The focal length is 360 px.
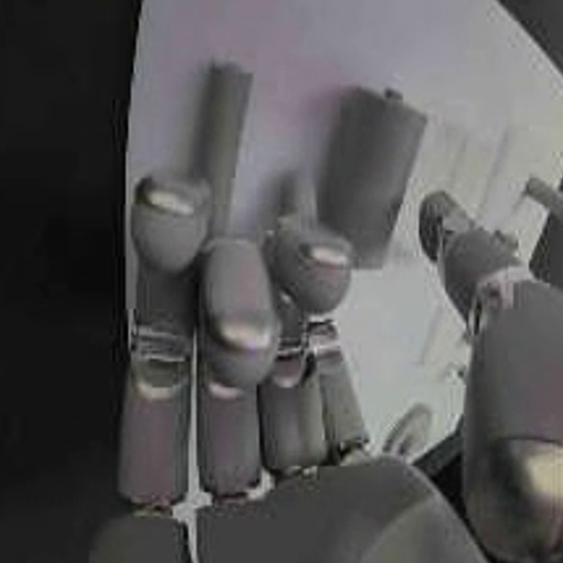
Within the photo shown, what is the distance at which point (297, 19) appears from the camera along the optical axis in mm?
114

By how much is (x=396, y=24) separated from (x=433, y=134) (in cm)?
5.5

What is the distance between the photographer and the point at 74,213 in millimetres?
118

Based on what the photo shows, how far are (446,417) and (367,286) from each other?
0.257m

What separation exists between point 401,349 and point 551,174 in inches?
7.71

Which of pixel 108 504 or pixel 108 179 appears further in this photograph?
pixel 108 504

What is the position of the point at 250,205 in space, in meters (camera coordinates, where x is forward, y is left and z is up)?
(0.142, 0.013, 0.024)

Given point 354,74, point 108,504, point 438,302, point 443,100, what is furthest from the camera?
point 438,302

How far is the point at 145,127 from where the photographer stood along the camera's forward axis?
112mm

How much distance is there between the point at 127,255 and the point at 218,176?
45mm

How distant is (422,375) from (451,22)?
22.7cm

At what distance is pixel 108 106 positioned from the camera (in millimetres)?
108

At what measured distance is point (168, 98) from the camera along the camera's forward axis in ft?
0.362

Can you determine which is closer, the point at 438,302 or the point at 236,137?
the point at 236,137

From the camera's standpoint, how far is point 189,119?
0.117 m

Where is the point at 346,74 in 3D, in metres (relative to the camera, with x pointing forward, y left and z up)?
(0.132, -0.024, 0.067)

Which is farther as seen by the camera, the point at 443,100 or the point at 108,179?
the point at 443,100

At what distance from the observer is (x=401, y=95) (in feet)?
0.475

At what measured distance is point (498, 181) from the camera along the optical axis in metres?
0.211

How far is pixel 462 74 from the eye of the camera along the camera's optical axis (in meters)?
0.154

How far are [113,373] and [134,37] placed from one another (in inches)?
4.34

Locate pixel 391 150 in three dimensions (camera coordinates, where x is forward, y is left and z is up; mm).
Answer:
(126, -41, 40)

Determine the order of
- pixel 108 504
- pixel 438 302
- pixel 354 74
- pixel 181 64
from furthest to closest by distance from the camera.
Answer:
pixel 438 302 → pixel 108 504 → pixel 354 74 → pixel 181 64
